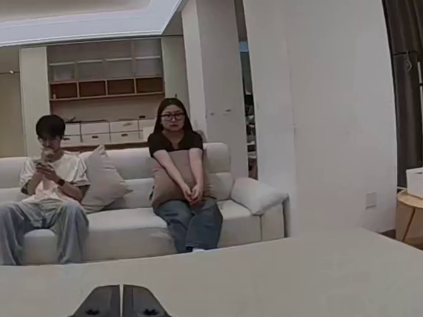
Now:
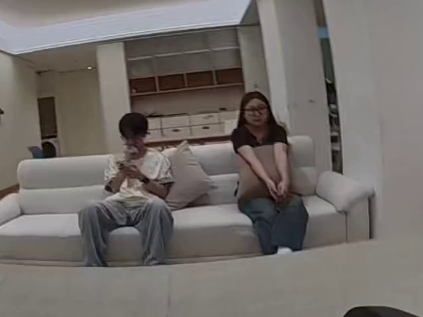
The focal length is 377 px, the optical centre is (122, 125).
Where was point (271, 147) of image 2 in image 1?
[187, 152]
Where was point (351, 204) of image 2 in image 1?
[265, 207]
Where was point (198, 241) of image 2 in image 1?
[113, 243]
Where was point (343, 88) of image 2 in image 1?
[260, 100]
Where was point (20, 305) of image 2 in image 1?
out of view
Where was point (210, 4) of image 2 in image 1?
[135, 13]
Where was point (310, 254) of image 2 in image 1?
[223, 252]
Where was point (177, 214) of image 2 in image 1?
[92, 216]
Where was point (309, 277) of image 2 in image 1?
[221, 272]
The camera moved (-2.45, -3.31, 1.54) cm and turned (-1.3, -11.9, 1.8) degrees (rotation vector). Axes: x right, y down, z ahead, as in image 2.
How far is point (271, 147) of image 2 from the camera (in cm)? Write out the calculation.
Same point in image 1: (187, 152)
Lens distortion: too large to triangulate
Depth ≈ 233.1 cm
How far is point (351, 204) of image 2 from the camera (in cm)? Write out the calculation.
Same point in image 1: (265, 207)
Lens distortion: too large to triangulate
Depth ≈ 189.2 cm
